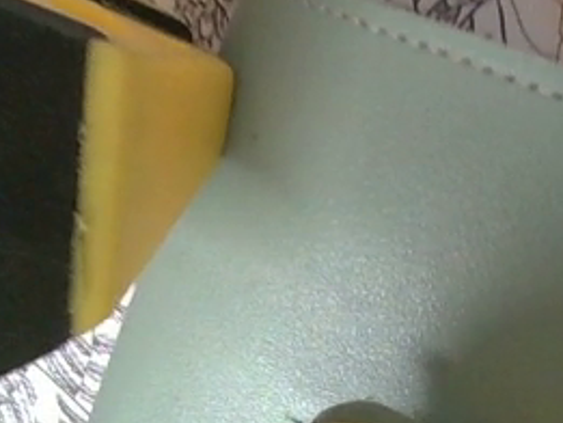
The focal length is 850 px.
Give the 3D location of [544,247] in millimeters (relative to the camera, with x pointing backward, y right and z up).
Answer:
(-95, 30, -4)

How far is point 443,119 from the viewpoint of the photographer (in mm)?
102

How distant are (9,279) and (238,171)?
1.60 inches

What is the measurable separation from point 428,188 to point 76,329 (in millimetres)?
45

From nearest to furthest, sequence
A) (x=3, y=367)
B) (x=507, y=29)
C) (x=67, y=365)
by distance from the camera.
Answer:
(x=3, y=367)
(x=507, y=29)
(x=67, y=365)

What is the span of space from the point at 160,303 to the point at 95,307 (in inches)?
1.25

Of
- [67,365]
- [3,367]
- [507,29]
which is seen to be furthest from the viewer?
[67,365]

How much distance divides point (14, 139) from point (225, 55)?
0.160 feet

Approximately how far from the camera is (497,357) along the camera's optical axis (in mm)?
98

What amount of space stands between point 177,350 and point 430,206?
0.045 m

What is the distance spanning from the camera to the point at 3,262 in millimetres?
87

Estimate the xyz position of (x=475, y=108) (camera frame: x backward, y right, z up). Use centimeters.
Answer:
(-10.0, 2.3, 1.2)

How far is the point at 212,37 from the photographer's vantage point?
5.63 inches

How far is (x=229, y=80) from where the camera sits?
11.6cm

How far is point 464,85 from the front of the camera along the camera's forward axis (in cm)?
10.1

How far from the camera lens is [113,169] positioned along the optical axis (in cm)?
8.9

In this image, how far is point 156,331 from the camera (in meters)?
0.128

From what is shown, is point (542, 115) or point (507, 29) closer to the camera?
point (542, 115)

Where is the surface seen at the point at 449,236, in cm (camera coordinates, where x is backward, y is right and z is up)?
(-10.2, 2.0, -0.3)

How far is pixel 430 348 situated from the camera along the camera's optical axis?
103 mm

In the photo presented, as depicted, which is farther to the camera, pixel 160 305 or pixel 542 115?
pixel 160 305

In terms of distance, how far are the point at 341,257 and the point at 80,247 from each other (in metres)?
0.035
